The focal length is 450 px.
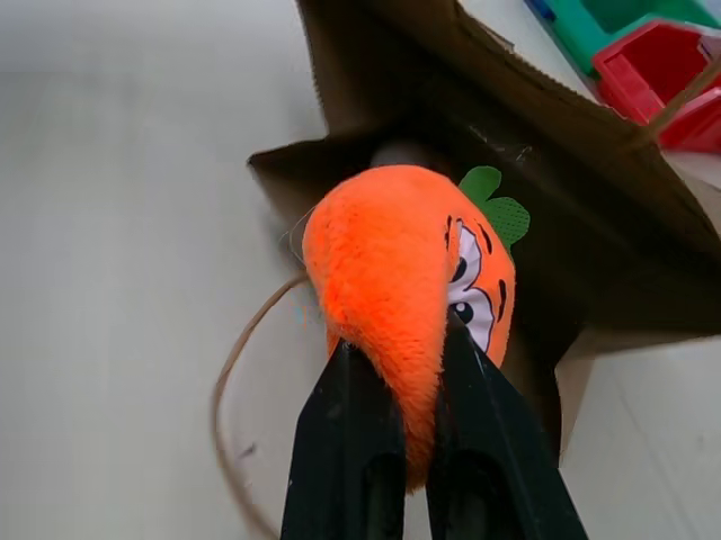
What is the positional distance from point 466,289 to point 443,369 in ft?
0.128

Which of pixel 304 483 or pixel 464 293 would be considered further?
pixel 464 293

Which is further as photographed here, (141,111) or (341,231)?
(141,111)

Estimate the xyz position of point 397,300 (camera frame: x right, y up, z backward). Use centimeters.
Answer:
(0.7, -0.5, -6.9)

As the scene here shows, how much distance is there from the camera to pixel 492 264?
0.371 ft

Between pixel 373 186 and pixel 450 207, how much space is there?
0.065 feet

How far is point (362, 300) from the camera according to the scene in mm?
70

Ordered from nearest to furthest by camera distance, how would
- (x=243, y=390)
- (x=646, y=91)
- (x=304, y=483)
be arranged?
(x=304, y=483)
(x=243, y=390)
(x=646, y=91)

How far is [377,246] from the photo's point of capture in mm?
75

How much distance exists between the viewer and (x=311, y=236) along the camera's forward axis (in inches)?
3.51

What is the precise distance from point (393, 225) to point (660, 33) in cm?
48.7

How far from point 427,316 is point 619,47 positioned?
0.474 m

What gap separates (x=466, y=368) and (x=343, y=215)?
0.114 feet

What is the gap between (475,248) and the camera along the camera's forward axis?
107 mm

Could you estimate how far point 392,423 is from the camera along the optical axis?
0.060m

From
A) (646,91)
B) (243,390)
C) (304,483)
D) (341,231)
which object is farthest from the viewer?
(646,91)

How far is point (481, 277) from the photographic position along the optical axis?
0.353 feet

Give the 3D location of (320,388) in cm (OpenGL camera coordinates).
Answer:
(-0.5, -1.7, -6.5)

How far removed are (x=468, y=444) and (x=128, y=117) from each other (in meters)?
0.284

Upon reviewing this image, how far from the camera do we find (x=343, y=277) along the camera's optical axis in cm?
7.4

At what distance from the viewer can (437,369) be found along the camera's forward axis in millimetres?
67

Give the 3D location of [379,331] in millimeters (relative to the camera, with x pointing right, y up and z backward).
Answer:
(4, -9, -68)

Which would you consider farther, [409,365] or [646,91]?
[646,91]
